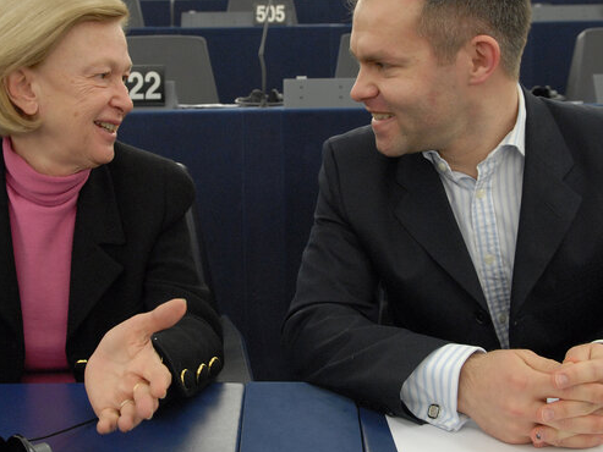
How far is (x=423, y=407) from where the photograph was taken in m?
0.96

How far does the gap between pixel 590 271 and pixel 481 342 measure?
210 mm

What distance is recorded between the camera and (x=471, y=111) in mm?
1298

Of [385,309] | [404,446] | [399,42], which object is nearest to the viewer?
[404,446]

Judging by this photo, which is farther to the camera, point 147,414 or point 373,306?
point 373,306

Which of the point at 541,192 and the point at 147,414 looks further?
the point at 541,192

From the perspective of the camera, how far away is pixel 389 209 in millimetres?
1309

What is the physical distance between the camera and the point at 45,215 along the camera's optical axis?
51.6 inches

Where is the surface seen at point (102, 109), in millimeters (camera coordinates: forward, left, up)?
(1272, 329, 192)

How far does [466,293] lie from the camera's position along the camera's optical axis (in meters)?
1.26

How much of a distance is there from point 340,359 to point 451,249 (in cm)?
30

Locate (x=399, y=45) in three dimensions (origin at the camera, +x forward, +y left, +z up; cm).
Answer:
(122, -15, 28)

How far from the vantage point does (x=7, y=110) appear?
124 cm

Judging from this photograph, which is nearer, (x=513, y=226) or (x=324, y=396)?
(x=324, y=396)

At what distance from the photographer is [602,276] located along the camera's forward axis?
1329mm

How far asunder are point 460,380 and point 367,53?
53 centimetres

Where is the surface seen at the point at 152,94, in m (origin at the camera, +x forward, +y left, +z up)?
(1.98, 0.38, 0.34)

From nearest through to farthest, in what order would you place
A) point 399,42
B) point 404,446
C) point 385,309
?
point 404,446, point 399,42, point 385,309

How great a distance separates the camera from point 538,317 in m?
1.32

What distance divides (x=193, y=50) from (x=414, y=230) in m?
2.51

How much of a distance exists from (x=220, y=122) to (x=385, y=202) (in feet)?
2.39

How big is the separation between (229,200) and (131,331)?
975mm

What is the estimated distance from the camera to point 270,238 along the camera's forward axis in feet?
6.48
